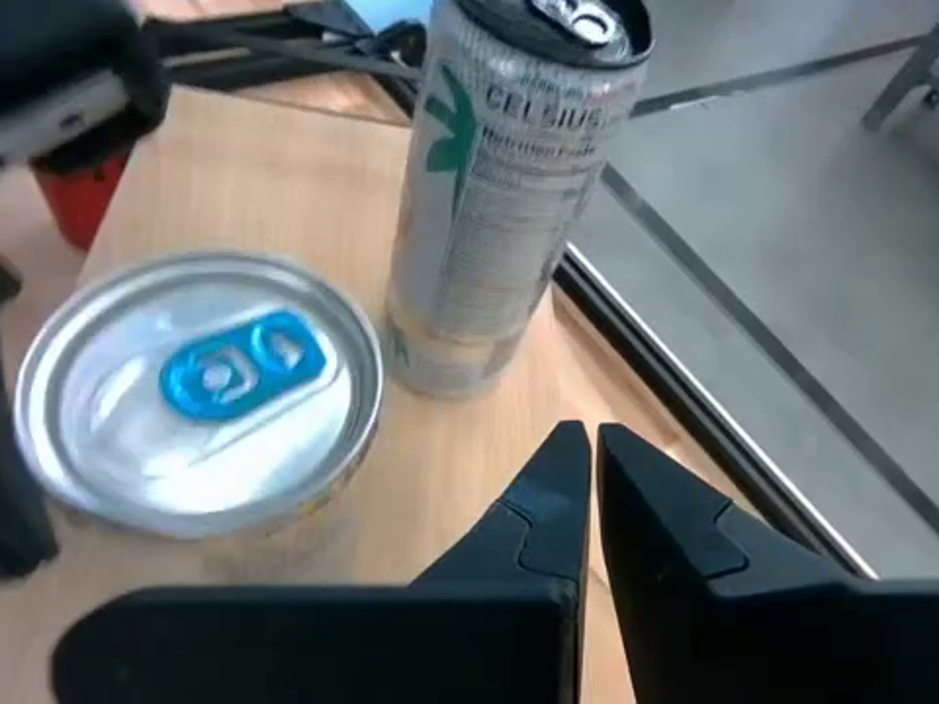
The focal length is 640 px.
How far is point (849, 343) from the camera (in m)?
1.845
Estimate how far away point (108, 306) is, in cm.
15.9
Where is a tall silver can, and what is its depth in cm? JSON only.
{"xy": [536, 61], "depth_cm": 14.2}
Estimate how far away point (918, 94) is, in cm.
287.6
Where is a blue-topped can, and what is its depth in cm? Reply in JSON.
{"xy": [184, 372], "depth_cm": 15.5}
